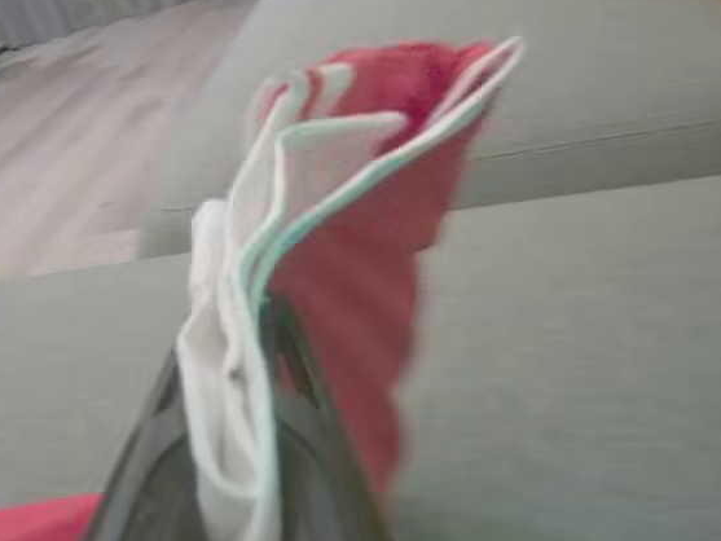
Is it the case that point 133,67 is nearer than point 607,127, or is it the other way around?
point 607,127

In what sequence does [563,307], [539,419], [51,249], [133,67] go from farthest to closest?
[133,67]
[51,249]
[563,307]
[539,419]

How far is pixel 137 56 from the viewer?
8.387ft

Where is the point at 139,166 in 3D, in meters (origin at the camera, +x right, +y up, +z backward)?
(-0.545, 0.260, -1.513)

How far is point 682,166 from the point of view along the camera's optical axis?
1.554 feet

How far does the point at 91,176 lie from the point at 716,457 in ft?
5.169

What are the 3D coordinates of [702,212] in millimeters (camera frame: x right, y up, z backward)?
(149, 26, -315)

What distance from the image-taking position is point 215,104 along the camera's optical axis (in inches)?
25.76

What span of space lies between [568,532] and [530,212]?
186mm

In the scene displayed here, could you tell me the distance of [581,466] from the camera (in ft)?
0.655

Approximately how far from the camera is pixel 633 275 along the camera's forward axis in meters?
0.276

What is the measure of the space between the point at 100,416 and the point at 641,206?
264 millimetres

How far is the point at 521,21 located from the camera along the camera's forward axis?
626mm

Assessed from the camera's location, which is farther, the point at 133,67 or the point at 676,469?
the point at 133,67

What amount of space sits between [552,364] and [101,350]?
7.61 inches

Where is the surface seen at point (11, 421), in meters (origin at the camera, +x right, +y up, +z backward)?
(-0.148, -0.065, -0.250)

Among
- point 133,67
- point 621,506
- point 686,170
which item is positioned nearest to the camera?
point 621,506

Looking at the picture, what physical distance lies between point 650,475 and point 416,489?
0.210 ft

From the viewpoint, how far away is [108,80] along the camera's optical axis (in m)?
2.324

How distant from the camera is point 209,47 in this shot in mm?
2380

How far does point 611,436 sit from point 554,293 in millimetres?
77

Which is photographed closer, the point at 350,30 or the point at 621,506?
the point at 621,506

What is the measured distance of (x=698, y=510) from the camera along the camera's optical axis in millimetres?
185
